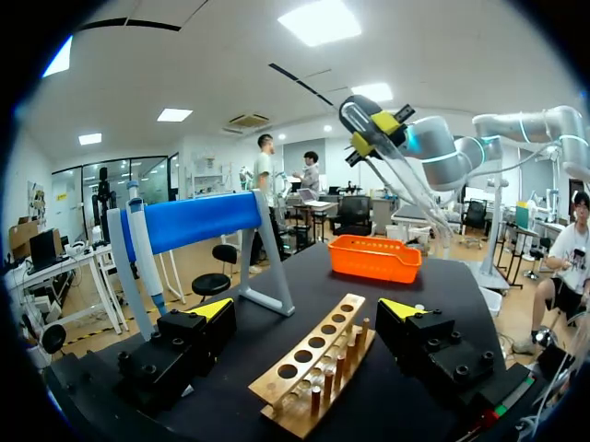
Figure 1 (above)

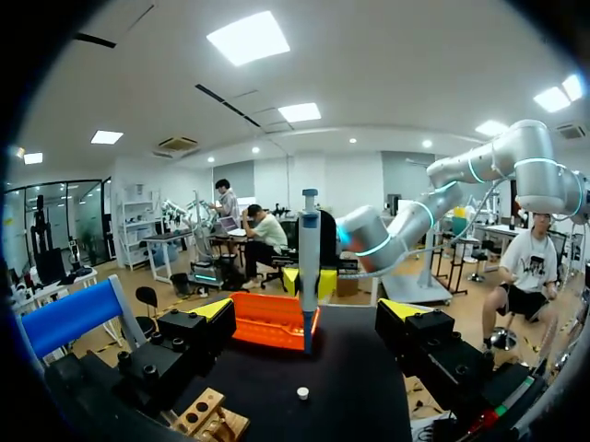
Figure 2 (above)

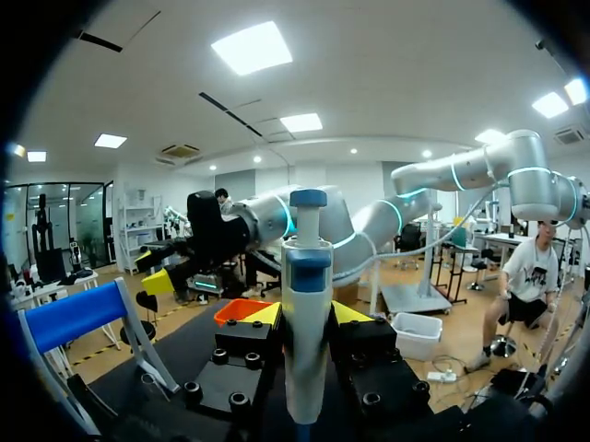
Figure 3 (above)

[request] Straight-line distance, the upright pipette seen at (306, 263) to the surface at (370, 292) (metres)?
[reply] 2.78
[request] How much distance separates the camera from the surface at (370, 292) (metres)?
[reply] 2.55
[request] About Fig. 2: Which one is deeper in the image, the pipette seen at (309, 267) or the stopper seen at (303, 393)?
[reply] stopper
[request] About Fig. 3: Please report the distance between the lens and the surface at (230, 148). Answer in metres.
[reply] 3.85
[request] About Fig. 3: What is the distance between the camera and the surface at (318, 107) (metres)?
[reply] 2.40
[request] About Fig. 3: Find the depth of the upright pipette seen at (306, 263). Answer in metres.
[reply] 0.08
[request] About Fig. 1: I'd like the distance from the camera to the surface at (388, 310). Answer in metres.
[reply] 0.09
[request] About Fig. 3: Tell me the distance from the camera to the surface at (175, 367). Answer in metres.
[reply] 0.33
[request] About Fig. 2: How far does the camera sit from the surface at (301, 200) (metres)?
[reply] 5.19
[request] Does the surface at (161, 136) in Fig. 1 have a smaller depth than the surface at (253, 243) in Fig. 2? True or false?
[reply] false
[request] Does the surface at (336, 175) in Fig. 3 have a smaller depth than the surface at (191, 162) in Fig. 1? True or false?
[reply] false
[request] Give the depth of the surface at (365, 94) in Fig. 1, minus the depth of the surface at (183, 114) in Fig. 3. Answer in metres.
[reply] 0.47
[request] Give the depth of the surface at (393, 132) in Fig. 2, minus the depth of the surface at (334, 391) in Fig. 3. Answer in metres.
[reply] 2.93
